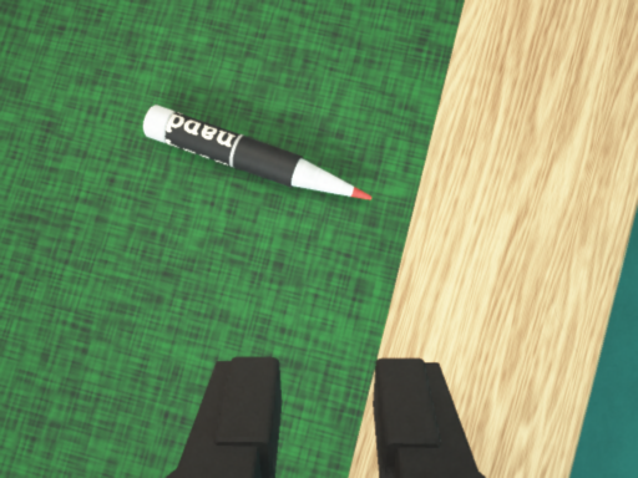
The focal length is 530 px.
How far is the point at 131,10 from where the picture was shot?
1.000 feet

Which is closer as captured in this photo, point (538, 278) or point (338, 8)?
point (538, 278)

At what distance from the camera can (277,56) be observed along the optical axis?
29.8 centimetres

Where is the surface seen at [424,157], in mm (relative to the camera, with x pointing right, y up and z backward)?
(57, 44, -288)

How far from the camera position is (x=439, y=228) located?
0.935 feet

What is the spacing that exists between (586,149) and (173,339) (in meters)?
0.244

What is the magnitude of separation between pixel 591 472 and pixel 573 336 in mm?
679

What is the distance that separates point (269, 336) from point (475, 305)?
0.109m

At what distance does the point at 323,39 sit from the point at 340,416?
0.206 metres

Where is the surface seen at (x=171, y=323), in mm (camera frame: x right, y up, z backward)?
(-78, -45, -281)

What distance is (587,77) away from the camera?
0.962 ft

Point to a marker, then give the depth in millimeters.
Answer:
(242, 152), 274 millimeters

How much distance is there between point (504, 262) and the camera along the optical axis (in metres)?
0.282

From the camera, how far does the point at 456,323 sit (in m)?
0.278

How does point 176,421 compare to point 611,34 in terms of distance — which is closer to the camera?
point 176,421

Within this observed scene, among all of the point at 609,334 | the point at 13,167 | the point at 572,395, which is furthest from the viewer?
the point at 609,334

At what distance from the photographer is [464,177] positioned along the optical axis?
0.945 feet

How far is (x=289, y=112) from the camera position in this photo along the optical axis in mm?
294
